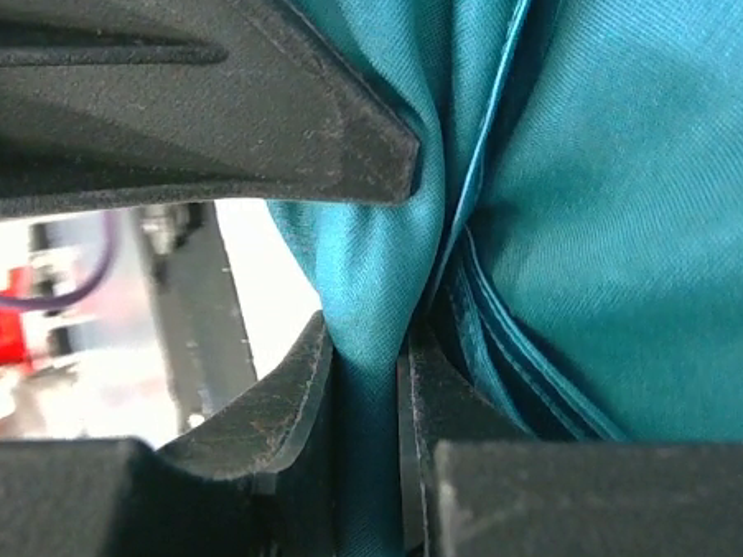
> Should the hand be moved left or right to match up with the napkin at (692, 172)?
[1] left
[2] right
2
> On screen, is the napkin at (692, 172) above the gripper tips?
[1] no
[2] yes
2
